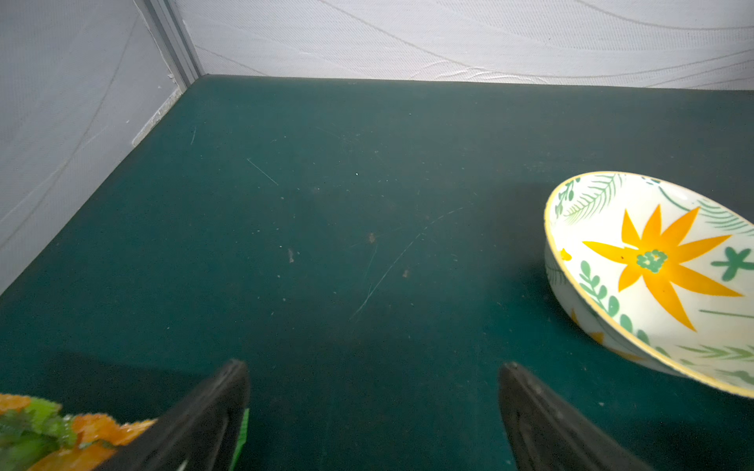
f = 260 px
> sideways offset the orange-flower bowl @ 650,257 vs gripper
right: 18.6 centimeters
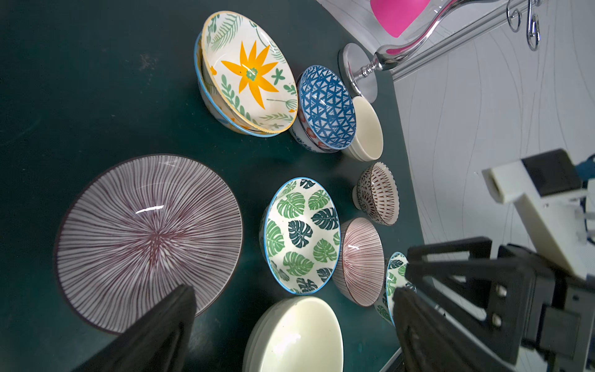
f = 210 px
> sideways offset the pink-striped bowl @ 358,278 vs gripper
right: 10.1 centimeters
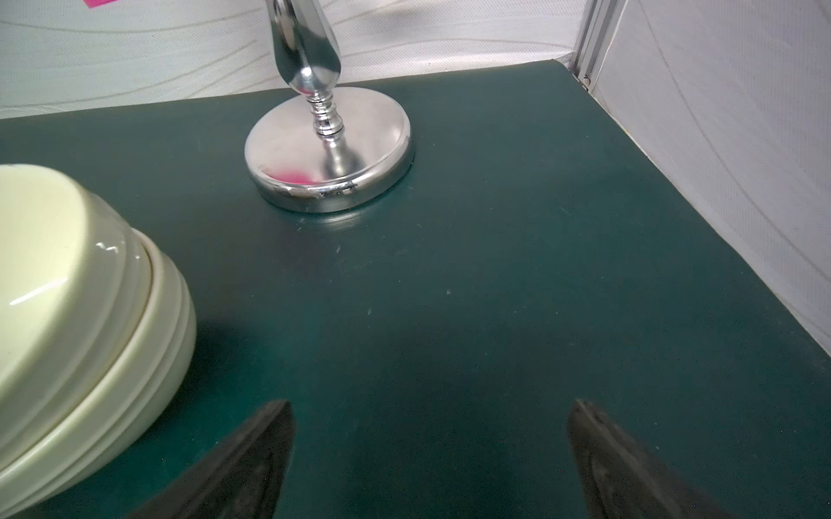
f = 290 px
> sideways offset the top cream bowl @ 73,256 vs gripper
left: 11.9 centimeters
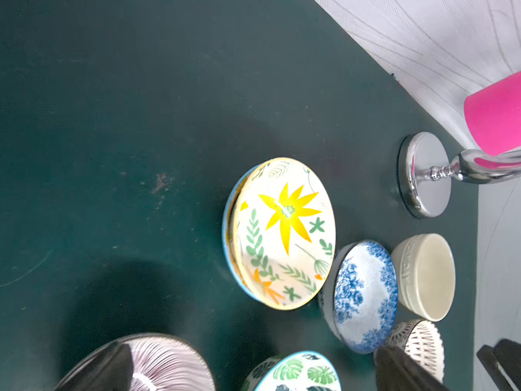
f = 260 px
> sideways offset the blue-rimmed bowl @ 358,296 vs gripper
right: 12.0 centimeters
